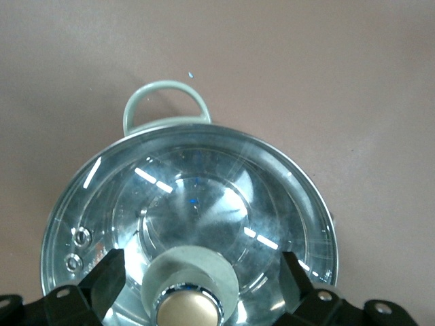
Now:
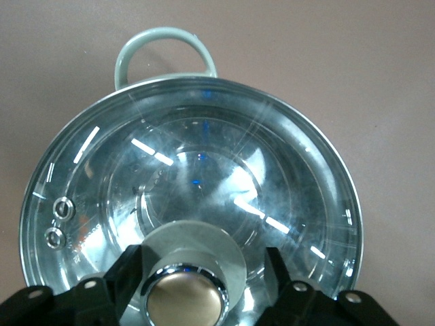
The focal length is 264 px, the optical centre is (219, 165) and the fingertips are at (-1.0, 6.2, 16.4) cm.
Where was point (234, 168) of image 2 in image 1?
[226, 190]
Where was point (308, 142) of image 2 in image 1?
[288, 175]
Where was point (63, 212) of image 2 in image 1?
[81, 241]
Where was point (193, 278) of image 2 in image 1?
[194, 295]
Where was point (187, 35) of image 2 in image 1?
[185, 87]
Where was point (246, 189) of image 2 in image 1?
[237, 208]
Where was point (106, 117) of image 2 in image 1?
[116, 156]
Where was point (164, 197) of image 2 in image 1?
[164, 219]
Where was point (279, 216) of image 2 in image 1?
[268, 234]
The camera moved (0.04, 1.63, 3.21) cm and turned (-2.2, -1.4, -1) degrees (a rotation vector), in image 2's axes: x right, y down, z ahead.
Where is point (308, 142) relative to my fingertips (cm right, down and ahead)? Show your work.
Match in image 1: (288, 175)
Lens distortion: small
Without the rotation = (288, 175) rotated by (2.2, 1.4, 1) degrees = (295, 166)
Disparity in y = 166 − 142 = 24 px
Pixels from centre = 166 − 165 = 1 px
Depth = (focal length × move down − pixels from centre × move ahead) ÷ disparity = (264 × 1.63 − 1 × 3.21) ÷ 24 = (430.32 − 3.21) ÷ 24 = 427.11 ÷ 24 = 17.8 cm
Right of the camera = (x − centre x) × depth ÷ focal length = (308 − 219) × 17.8 ÷ 264 = 6.0 cm
Down from the camera = (y − centre y) × depth ÷ focal length = (142 − 165) × 17.8 ÷ 264 = -1.6 cm
Offset = (right, down, depth) − fingertips = (6.0, -1.6, 17.8) − (-1.0, 6.2, 16.4) = (7.0, -7.8, 1.4) cm
Between the fingers? no
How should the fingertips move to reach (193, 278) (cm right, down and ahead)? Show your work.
Match in image 1: (194, 295)
Lens distortion: small
Without the rotation = (194, 295) rotated by (2.2, 1.4, 1) degrees = (199, 282)
Disparity in x = 199 − 193 = 6 px, too small to triangulate
Depth by eye ≈ 12.8 cm
Right of the camera = (x − centre x) × depth ÷ focal length = (193 − 219) × 12.8 ÷ 264 = -1.3 cm
Down from the camera = (y − centre y) × depth ÷ focal length = (278 − 165) × 12.8 ÷ 264 = 5.5 cm
Offset = (right, down, depth) − fingertips = (-1.3, 5.5, 12.8) − (-1.0, 6.2, 16.4) = (-0.3, -0.7, -3.6) cm
Between the fingers? maybe
